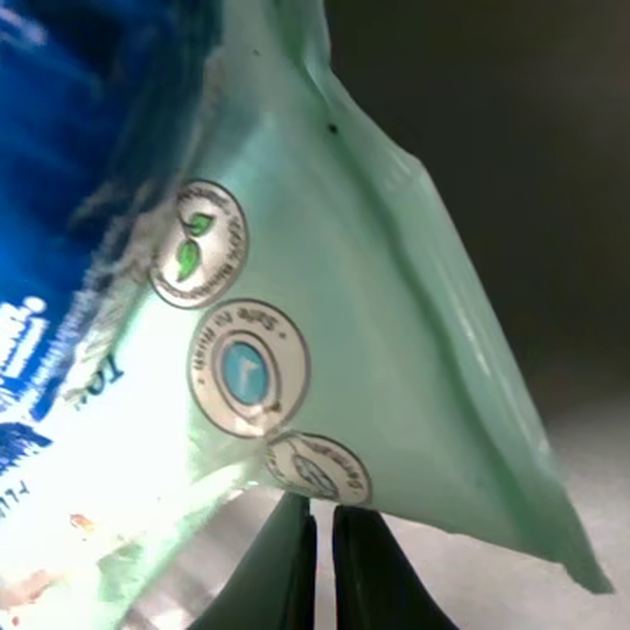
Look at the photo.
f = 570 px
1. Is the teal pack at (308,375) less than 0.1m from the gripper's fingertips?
Yep
